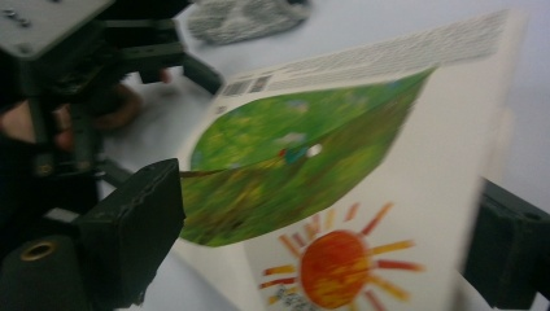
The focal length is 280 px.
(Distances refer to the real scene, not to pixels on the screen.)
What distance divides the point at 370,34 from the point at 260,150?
123 millimetres

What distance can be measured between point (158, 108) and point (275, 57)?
127 millimetres

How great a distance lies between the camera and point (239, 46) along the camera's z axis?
277mm

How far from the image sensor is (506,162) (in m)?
0.123

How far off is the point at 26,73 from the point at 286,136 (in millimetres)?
168

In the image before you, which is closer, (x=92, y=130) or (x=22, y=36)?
(x=22, y=36)

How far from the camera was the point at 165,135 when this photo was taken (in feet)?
0.816

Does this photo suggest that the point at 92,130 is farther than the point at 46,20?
Yes

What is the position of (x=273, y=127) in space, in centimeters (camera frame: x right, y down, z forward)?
(-0.1, -1.7, 17.4)

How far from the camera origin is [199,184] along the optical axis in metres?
0.174

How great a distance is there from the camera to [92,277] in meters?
0.067

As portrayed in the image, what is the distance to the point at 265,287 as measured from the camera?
0.123 meters

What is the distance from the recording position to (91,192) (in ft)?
0.851

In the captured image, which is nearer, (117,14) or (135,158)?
(117,14)

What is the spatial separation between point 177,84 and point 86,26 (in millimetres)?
103

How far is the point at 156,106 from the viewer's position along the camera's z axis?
28.2cm

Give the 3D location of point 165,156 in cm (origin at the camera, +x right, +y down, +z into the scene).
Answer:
(-9.0, 0.1, 23.2)
